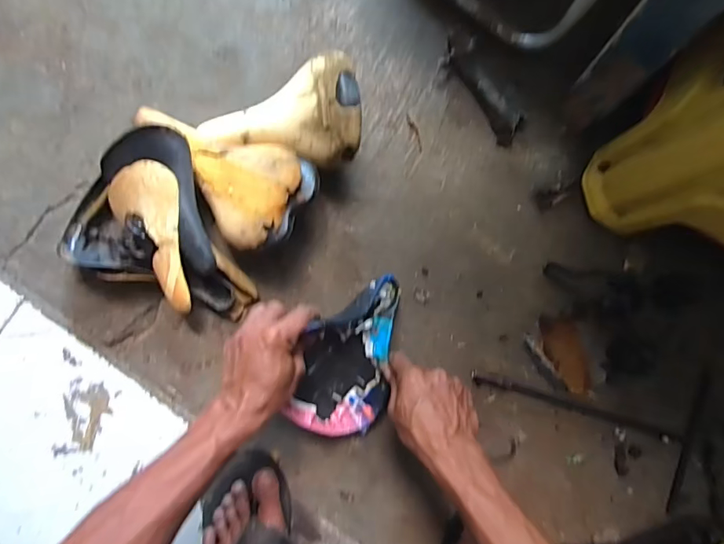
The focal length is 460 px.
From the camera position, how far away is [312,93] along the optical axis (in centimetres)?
54.0

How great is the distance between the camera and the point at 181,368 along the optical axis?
2.030 feet

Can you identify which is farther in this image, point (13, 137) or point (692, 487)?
point (13, 137)

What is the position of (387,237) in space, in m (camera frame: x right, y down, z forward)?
(0.034, -0.046, 0.614)

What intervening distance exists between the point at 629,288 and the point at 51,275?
0.766 m

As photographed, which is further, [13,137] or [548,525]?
[13,137]

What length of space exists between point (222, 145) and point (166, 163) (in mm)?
73

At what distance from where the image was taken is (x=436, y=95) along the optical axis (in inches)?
24.40

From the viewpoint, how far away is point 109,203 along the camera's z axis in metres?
0.588

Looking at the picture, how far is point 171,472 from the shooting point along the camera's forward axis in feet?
1.326

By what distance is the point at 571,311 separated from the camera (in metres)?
0.581

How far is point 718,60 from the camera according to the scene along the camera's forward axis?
442mm

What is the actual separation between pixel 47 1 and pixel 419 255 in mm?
644

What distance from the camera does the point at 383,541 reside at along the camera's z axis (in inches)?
23.68

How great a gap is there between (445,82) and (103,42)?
48.4 centimetres

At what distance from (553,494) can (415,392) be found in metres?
0.280

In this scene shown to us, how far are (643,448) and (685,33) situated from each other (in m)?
0.480

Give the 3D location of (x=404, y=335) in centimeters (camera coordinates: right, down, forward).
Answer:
(5.6, 8.4, 60.3)

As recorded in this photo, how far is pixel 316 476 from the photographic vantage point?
611mm

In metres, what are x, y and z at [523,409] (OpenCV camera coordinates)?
(0.212, 0.180, 0.598)
